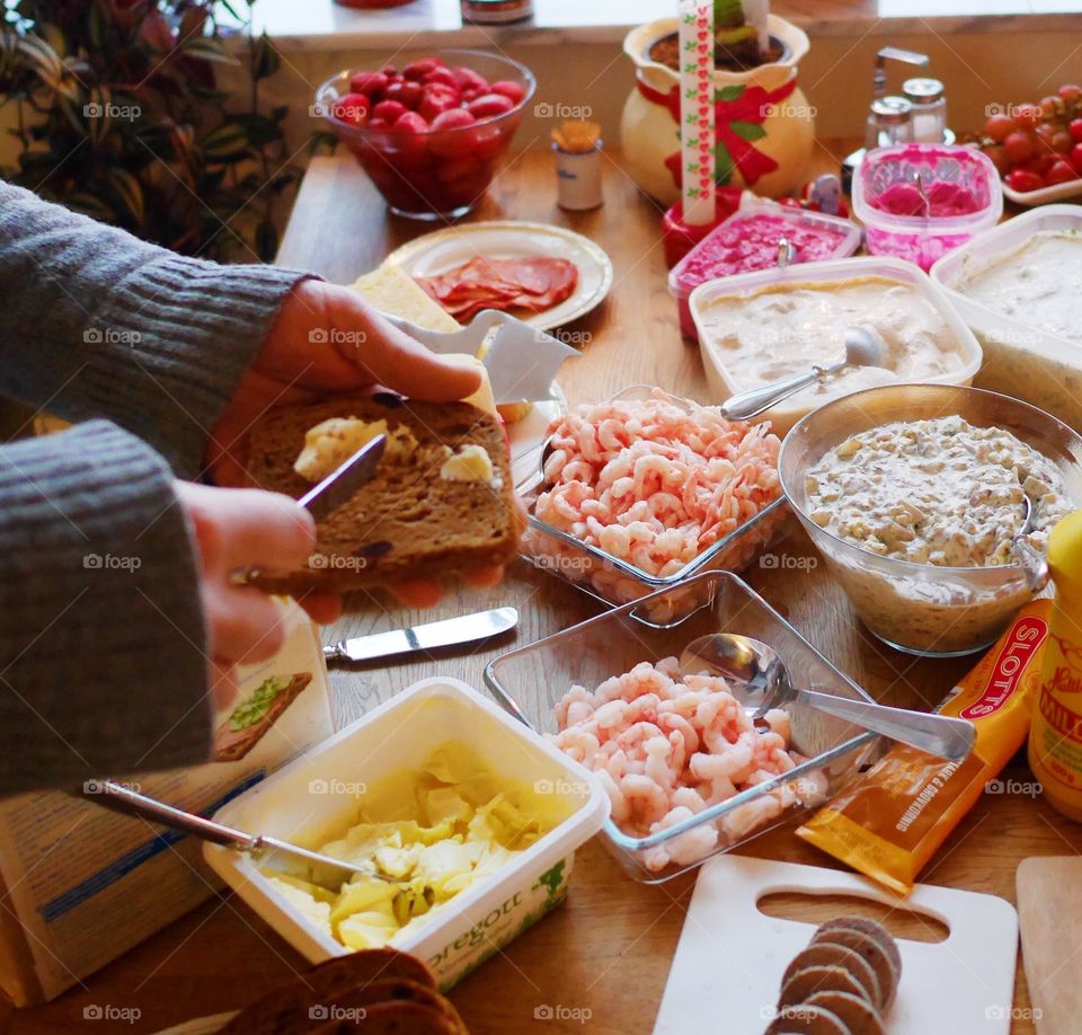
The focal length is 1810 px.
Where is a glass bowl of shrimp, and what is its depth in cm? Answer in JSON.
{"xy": [684, 727], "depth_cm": 81.6}
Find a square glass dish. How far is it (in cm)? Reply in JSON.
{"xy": [640, 643], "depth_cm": 89.5}
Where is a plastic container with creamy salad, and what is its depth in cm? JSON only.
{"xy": [817, 325], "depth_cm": 108.0}
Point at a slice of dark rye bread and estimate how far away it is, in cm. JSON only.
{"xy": [395, 496], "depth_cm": 82.7}
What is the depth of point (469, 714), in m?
0.806
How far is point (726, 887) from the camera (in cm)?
78.7
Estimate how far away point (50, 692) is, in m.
0.685
